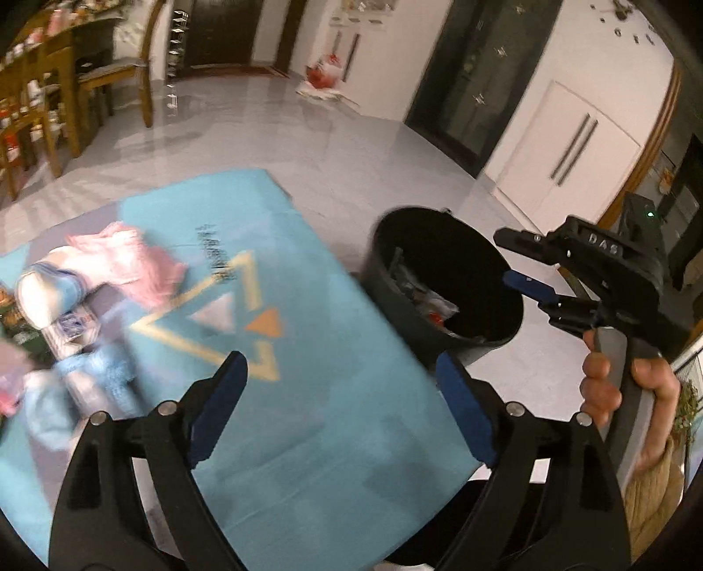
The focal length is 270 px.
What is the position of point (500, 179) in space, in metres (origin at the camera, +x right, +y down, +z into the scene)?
(1.032, -0.671, 1.437)

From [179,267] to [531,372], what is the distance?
954 millimetres

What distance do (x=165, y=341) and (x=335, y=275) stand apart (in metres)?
0.187

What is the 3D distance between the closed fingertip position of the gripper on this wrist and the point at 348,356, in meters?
0.113

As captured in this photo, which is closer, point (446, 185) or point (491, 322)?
point (491, 322)

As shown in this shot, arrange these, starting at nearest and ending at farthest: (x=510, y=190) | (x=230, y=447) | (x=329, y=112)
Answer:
(x=230, y=447) → (x=510, y=190) → (x=329, y=112)

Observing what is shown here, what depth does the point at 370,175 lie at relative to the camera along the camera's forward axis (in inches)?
45.78

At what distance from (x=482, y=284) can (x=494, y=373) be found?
1.409 feet

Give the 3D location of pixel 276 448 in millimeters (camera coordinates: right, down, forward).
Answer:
(-49, 125, 173)

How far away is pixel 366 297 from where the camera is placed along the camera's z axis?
11.31 inches

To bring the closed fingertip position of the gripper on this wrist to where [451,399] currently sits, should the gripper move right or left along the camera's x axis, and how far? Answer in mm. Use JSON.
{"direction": "right", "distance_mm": 44}

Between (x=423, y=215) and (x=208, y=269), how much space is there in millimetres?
290

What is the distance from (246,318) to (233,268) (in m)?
0.061

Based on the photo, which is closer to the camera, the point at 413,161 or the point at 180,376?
the point at 180,376

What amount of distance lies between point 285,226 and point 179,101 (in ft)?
6.809

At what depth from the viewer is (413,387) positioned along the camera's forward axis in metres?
0.235

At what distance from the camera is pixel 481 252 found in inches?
14.57

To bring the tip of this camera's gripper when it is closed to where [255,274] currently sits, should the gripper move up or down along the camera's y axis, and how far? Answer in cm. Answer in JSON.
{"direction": "up", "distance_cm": 4.4}

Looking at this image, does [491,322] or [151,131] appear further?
[151,131]

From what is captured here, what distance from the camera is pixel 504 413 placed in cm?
6.8

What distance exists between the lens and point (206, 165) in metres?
0.920

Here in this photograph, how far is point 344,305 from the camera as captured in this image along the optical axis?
272 millimetres

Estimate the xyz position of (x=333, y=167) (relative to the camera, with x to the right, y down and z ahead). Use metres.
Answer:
(-0.034, -0.519, 1.128)

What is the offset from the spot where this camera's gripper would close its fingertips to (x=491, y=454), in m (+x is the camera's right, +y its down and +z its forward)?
(0.045, 0.017, -0.071)

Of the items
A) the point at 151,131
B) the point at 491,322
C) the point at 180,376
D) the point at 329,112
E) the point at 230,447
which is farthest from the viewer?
the point at 329,112

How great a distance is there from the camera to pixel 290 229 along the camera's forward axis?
319 mm

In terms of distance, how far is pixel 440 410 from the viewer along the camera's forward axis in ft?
0.739
